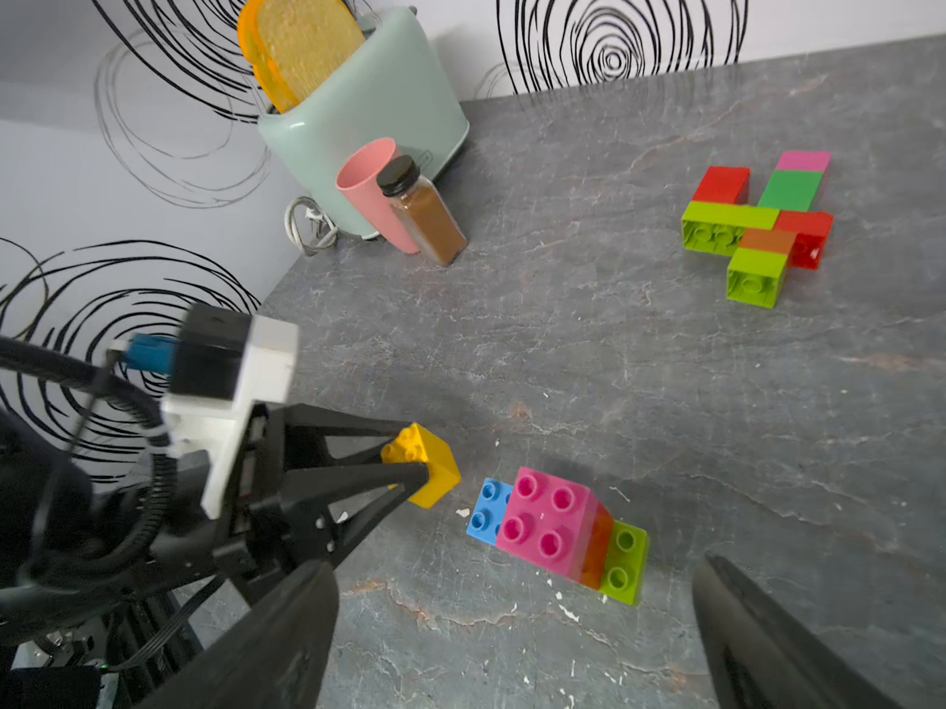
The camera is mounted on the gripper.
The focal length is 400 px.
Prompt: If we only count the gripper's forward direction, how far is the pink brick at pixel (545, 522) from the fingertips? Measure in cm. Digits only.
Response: 4.8

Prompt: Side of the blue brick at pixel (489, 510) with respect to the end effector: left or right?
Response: left

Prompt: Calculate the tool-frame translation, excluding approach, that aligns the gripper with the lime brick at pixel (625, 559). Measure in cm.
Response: 5.2 right and 8.0 down

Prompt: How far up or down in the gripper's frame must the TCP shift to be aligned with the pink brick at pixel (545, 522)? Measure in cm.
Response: 3.6 down

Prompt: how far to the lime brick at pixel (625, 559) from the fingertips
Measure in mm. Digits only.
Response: 116

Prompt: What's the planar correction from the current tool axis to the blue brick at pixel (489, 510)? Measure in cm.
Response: 1.6 left and 9.0 down

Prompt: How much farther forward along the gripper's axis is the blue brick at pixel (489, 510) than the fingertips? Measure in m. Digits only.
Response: 0.103

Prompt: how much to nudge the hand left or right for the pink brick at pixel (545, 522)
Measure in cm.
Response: 1.1 right

